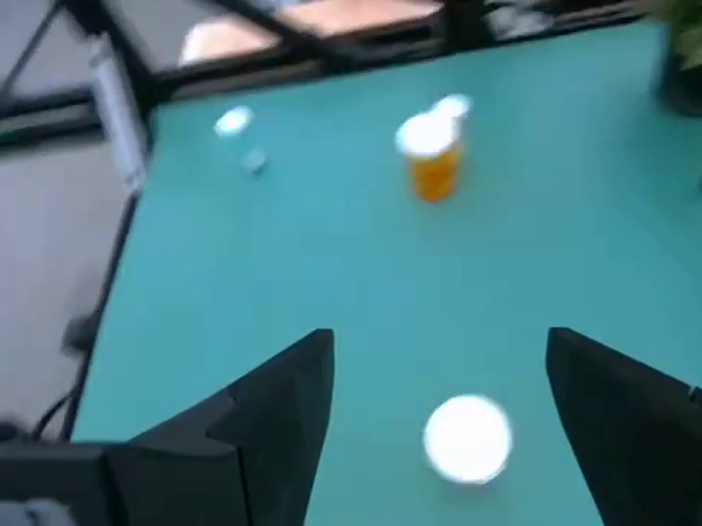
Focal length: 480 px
Between the spot at pixel 297,240 and the spot at pixel 180,65, the one more in the foreground is the spot at pixel 297,240.
In this image, the depth of the spot at pixel 571,278 is roughly 348 mm.
The distance from the camera to the spot at pixel 127,140 comes out to 504 mm.
The depth at the spot at pixel 502,69 is 475 mm.
Between the spot at pixel 356,138 and the spot at pixel 127,140, the distance is 236 mm.
